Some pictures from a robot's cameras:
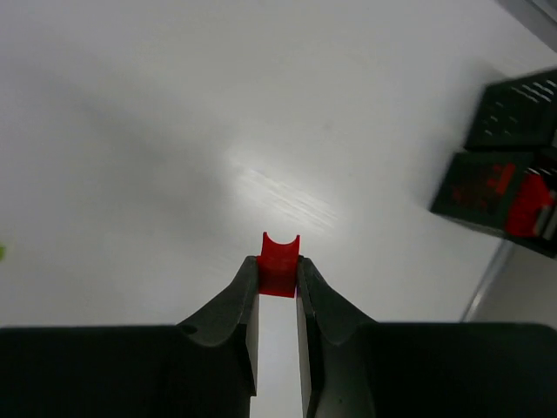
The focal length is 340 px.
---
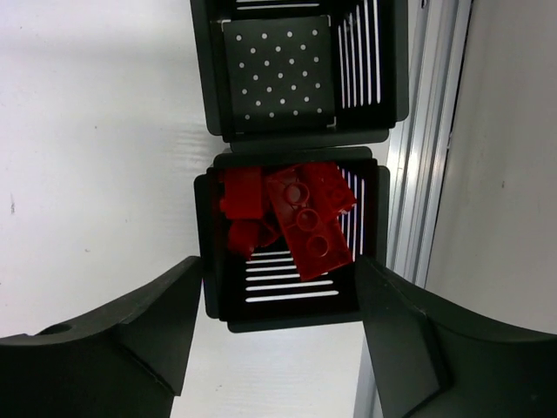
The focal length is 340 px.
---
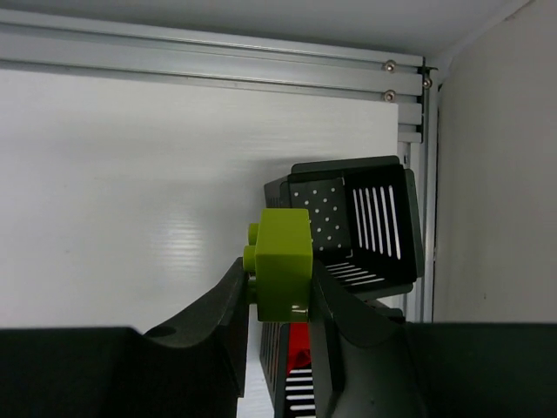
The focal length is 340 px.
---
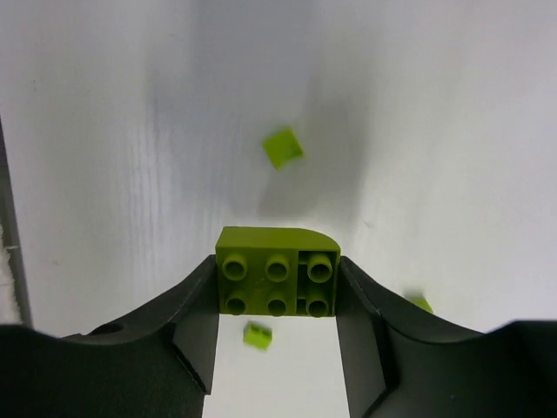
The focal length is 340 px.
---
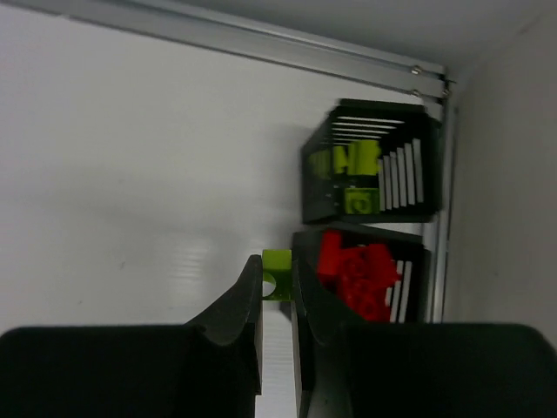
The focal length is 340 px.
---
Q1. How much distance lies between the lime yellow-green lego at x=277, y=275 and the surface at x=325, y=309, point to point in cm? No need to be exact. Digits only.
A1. 5

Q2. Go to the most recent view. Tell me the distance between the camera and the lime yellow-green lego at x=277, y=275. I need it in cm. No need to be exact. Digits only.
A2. 14

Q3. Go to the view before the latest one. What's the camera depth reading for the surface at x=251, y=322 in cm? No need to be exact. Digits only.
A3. 21

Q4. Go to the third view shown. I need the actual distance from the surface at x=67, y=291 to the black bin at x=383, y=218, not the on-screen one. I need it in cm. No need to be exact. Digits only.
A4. 25

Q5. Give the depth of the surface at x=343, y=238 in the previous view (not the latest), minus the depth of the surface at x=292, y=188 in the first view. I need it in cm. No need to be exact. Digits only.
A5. -17

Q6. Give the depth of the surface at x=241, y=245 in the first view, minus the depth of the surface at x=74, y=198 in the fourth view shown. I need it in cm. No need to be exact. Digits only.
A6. 18

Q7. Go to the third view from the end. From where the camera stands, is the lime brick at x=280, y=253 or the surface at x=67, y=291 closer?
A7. lime brick at x=280, y=253

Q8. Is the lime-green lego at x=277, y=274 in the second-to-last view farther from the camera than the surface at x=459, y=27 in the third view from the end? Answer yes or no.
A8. No.

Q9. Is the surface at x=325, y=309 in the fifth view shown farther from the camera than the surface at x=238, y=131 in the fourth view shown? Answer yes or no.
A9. No.

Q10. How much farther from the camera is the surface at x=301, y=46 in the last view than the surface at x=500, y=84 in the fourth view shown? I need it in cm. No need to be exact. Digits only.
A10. 19

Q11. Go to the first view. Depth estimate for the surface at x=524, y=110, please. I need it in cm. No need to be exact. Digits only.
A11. 33

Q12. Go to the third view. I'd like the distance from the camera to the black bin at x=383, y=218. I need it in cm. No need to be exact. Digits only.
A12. 25

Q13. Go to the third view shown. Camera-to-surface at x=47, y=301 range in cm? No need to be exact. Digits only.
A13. 27

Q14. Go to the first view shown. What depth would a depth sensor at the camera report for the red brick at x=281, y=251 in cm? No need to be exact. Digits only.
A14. 14

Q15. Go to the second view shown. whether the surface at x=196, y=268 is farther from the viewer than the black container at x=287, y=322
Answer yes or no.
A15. No.

